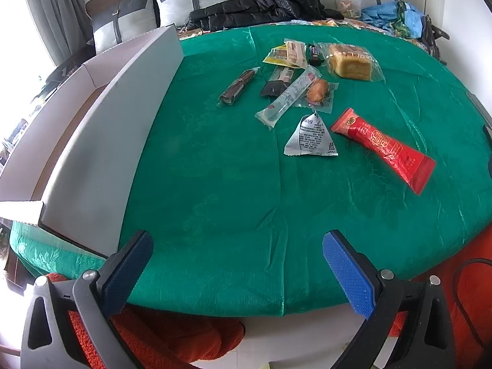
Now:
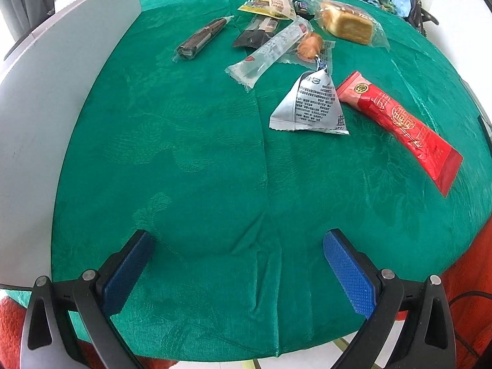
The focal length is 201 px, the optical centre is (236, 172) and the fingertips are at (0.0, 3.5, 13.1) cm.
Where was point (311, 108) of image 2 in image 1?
[309, 139]
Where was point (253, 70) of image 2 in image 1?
[274, 115]
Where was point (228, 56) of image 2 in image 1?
[257, 103]
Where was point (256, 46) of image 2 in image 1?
[276, 94]
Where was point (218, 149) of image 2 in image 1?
[250, 167]
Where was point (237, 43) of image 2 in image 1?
[263, 93]
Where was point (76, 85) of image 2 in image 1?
[142, 119]
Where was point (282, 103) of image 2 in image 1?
[291, 138]
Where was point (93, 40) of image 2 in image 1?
[152, 85]
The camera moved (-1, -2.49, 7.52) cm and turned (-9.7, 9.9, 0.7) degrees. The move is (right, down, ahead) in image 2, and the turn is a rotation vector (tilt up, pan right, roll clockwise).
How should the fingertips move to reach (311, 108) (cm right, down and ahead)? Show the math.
Same point in image 1: (309, 139)
Lens distortion: small
With the camera's turn undone = (309, 139) rotated by (9.7, -9.9, -0.7) degrees = (273, 104)
Disparity in x = 273 - 311 = -38 px
Pixels from centre = 273 - 236 = 37 px
Depth = (focal length · move right - pixels from centre · move ahead) / disparity = (201 · (-1) - 37 · 7.52) / (-38) = (-201 - 278.24) / (-38) = -479.24 / (-38) = 12.6 cm
Right of the camera ≈ 5.1 cm
Down from the camera ≈ -4.4 cm
Offset = (right, down, depth) - fingertips = (5.1, -4.4, 12.6) - (0.0, 3.5, 13.1) = (5.1, -7.9, -0.5) cm
Would closing now pinch that exact spot? no
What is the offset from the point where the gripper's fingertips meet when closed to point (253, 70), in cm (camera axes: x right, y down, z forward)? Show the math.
Same point in image 1: (274, 115)
Lens distortion: too large to triangulate
Estimated depth ≈ 15.9 cm
Right of the camera ≈ 1.5 cm
Down from the camera ≈ -8.9 cm
Offset = (right, down, depth) - fingertips = (1.5, -8.9, 15.9) - (0.0, 3.5, 13.1) = (1.5, -12.4, 2.8) cm
Would closing now pinch that exact spot? no
